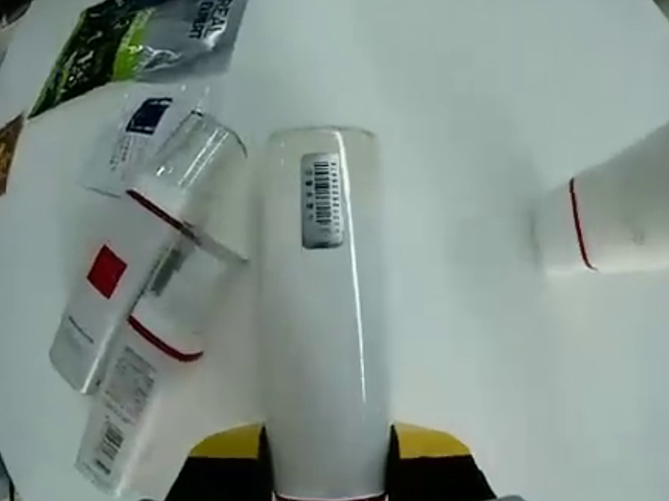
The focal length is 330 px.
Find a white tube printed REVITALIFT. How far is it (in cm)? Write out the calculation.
Position in the image: (321, 276)
Edges: (261, 362), (385, 357)
Span in pixels = √((385 - 261)² + (362 - 357)²) = 124 px
True span ≈ 3.7 cm
Depth = focal length × true span / span in pixels = 330 × 3.7 / 124 = 9.8 cm
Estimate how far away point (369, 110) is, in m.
0.136
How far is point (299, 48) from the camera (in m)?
0.137
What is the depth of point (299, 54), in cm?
13.7
